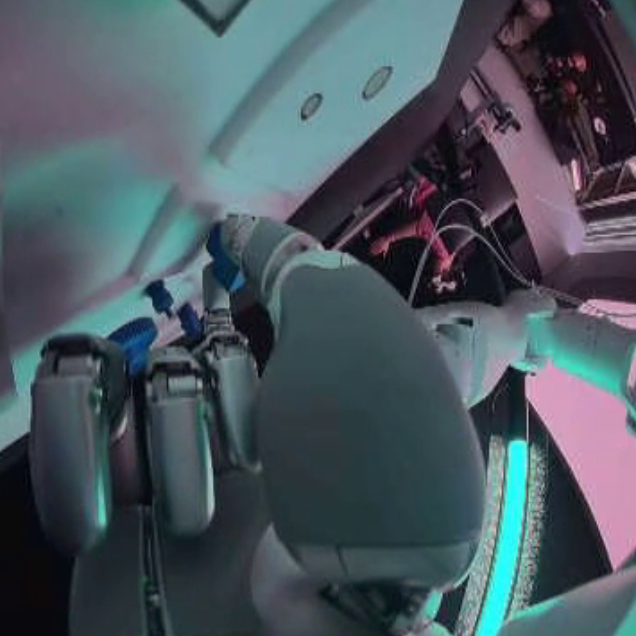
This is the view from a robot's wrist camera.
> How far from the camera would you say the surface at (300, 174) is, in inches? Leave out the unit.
6.2
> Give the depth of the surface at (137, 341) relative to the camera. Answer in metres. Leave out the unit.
0.146
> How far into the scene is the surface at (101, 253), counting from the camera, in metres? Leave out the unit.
0.072
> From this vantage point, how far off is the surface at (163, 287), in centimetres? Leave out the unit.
13.6
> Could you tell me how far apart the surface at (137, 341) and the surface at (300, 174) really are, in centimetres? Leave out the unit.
15.5
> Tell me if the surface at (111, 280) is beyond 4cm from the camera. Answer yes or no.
Yes.
